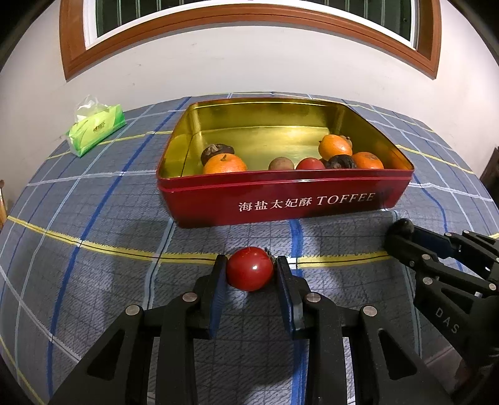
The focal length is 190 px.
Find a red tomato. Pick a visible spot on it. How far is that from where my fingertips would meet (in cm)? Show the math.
Where the fingertips would meet: at (250, 260), depth ≈ 13.1 cm
Red tomato: at (250, 273), depth ≈ 10.3 cm
Ahead = object depth - fingertip depth = 10.3 - 13.1 = -2.8 cm
Right of the fingertips ≈ 0.0 cm
Down from the fingertips ≈ 0.0 cm
Total distance = √(ahead² + right² + down²) = √((-2.8)² + 0.0² + 0.0²) = 2.8 cm
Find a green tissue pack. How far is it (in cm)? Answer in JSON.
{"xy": [94, 130], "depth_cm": 26.3}
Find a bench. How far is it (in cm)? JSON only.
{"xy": [93, 218], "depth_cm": 16.0}
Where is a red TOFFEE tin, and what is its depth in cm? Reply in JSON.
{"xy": [281, 202], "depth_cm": 14.1}
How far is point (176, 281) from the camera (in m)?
0.123
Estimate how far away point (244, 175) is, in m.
0.121
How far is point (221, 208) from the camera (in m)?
0.140
